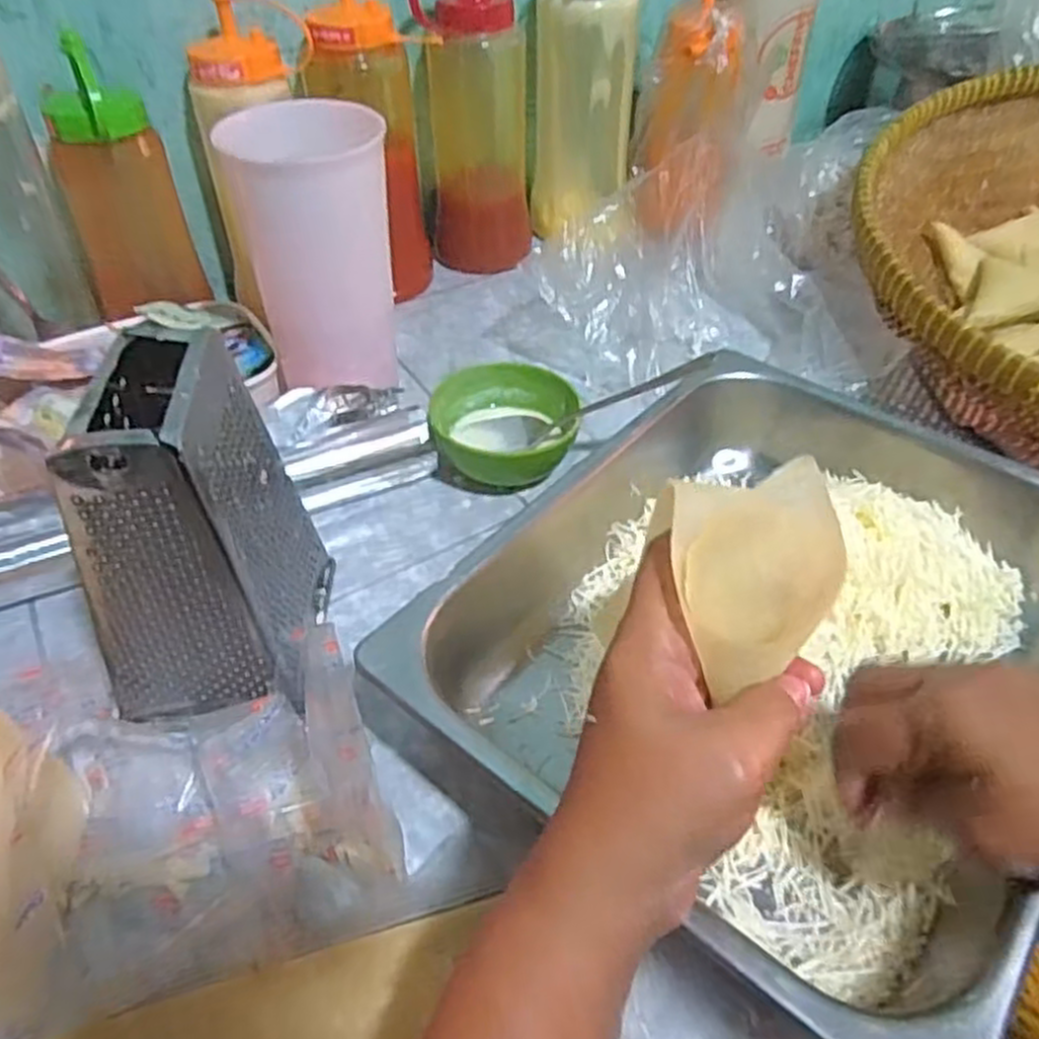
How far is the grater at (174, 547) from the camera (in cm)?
35.0
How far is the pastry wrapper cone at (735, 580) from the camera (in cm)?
26.6
